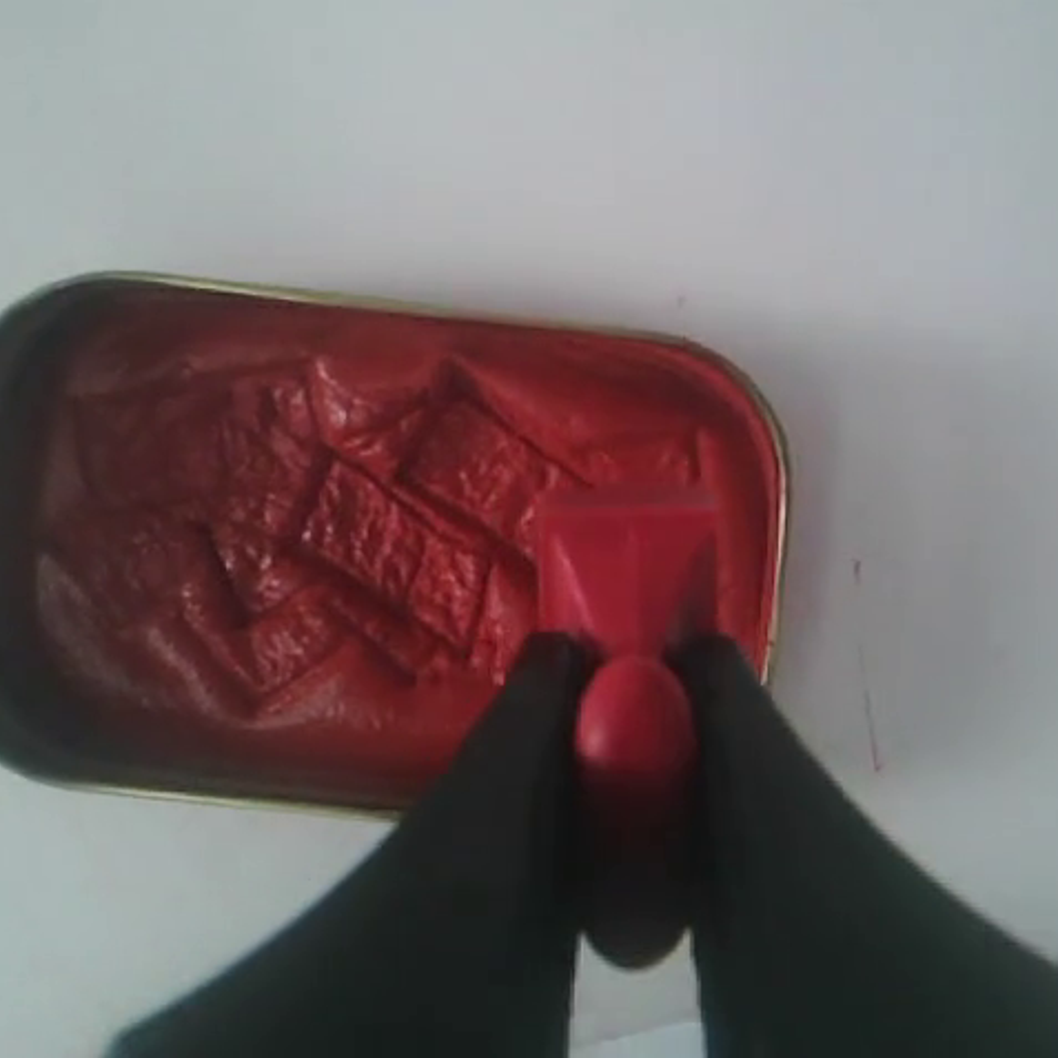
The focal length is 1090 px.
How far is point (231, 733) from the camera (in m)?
0.187
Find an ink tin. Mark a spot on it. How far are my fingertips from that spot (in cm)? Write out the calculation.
Where the fingertips would meet: at (622, 763), depth ≈ 12.0 cm
Ink tin: at (256, 551), depth ≈ 18.7 cm
Forward = object depth - fingertip depth = 18.7 - 12.0 = 6.7 cm
Right of the fingertips ≈ -6.3 cm
Down from the fingertips ≈ -1.9 cm
Distance = sqrt(forward^2 + right^2 + down^2) = sqrt(6.7^2 + (-6.3)^2 + (-1.9)^2) = 9.4 cm
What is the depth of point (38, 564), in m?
0.183
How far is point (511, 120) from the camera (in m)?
0.200
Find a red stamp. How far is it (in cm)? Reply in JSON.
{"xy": [626, 575], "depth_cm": 11.0}
